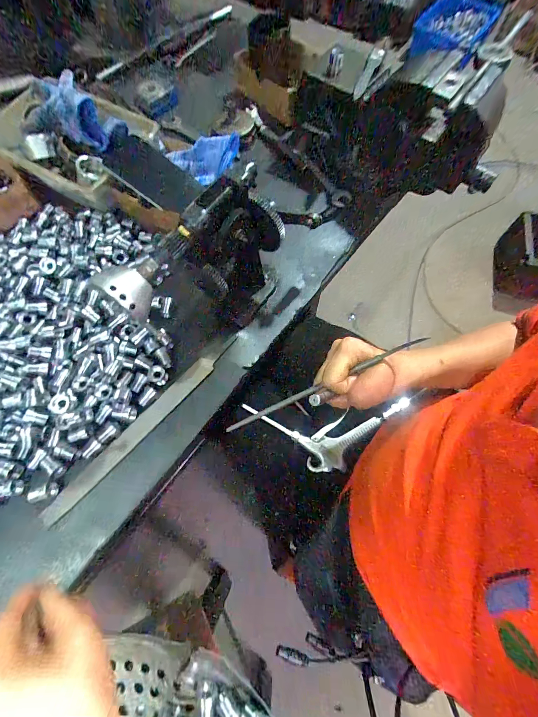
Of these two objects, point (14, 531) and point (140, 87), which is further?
point (140, 87)

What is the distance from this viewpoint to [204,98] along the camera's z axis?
23.52 inches

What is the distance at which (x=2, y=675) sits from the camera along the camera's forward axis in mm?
188

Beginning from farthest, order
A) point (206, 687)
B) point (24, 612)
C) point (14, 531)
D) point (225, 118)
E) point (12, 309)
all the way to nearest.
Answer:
point (225, 118), point (12, 309), point (14, 531), point (206, 687), point (24, 612)

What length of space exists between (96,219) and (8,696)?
1.792ft

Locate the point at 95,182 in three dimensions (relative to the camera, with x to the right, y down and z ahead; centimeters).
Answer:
(-26.1, -26.4, 47.2)

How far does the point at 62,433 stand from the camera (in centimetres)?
36.8

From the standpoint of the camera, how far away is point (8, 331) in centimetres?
43.0

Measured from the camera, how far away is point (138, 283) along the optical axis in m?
0.27

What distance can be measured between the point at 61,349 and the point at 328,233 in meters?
0.42

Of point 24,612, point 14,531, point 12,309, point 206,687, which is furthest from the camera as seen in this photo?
point 12,309

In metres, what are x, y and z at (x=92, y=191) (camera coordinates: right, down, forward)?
(-0.271, -0.256, 0.481)

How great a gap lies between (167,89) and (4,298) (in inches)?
19.34

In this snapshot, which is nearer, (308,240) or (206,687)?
(206,687)

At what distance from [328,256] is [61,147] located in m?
0.45

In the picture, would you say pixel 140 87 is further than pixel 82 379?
Yes

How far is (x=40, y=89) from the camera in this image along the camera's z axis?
0.50m

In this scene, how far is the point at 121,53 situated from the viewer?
0.57 m

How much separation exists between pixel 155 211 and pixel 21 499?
1.369ft

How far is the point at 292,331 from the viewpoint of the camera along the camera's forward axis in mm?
453

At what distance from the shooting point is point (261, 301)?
455mm

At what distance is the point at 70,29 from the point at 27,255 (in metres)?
0.49

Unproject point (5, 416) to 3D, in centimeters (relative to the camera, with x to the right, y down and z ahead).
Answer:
(-30.9, 6.8, 36.9)
